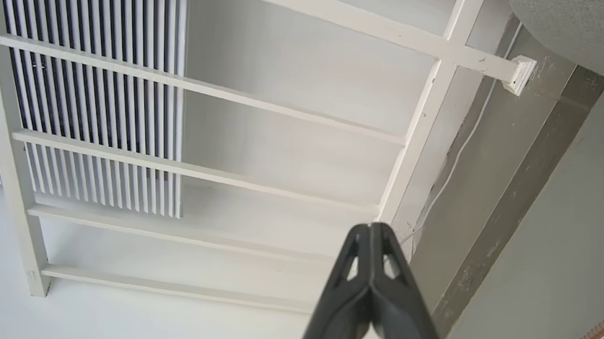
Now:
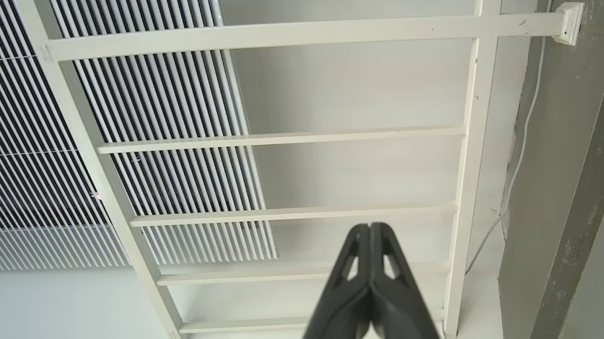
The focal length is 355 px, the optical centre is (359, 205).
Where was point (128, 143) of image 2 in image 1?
[35, 42]
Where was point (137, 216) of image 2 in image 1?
[23, 128]
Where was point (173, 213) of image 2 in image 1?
[69, 137]
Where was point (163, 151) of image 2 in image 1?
[77, 63]
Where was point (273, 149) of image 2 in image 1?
[207, 101]
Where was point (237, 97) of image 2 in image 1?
[182, 32]
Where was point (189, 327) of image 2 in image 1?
[55, 269]
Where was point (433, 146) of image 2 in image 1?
[370, 149]
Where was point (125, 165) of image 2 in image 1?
[24, 66]
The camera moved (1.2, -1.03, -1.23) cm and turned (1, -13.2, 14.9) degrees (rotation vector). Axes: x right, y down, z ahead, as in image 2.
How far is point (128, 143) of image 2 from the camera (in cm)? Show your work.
Match in image 1: (35, 42)
Lens distortion: too large to triangulate
Depth ~ 80.0 cm
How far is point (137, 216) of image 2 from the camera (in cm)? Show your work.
Match in image 1: (23, 128)
Lens distortion: too large to triangulate
Depth ~ 93.3 cm
